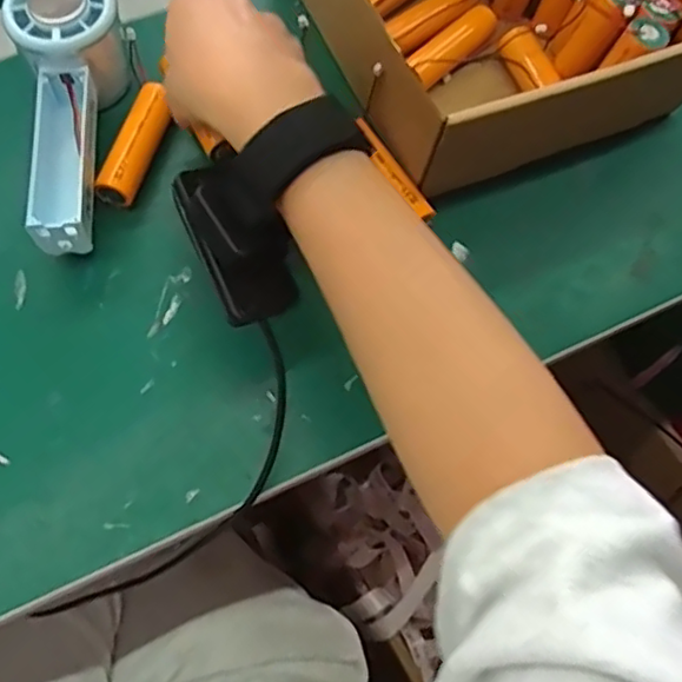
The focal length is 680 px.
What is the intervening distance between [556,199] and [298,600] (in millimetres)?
341

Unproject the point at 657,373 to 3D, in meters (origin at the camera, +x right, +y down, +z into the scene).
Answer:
(0.362, 0.036, 0.809)

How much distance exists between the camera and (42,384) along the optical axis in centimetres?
33.0

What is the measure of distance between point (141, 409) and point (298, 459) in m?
0.08

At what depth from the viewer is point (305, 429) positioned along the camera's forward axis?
33.3 cm

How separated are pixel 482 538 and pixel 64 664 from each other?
33.7 centimetres

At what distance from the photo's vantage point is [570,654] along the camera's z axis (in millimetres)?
184

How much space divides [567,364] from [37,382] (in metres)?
0.68

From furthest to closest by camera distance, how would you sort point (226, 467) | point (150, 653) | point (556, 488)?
1. point (150, 653)
2. point (226, 467)
3. point (556, 488)

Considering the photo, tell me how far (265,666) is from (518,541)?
0.31 meters

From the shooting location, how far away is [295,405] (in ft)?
1.10

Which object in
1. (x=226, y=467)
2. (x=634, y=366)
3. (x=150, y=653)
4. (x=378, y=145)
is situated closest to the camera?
(x=226, y=467)

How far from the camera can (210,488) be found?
1.053 ft

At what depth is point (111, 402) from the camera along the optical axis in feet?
1.09

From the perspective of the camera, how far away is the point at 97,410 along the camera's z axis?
331mm

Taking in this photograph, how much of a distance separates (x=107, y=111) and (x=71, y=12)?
6.2 centimetres

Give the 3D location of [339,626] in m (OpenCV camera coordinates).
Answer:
(-0.002, 0.209, 0.521)

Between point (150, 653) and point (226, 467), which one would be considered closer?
point (226, 467)

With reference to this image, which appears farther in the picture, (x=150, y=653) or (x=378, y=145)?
(x=150, y=653)

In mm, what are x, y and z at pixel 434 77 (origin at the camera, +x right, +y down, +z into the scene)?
(56, -159, 401)

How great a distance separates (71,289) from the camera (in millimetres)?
346

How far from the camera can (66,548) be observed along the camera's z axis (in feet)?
1.01
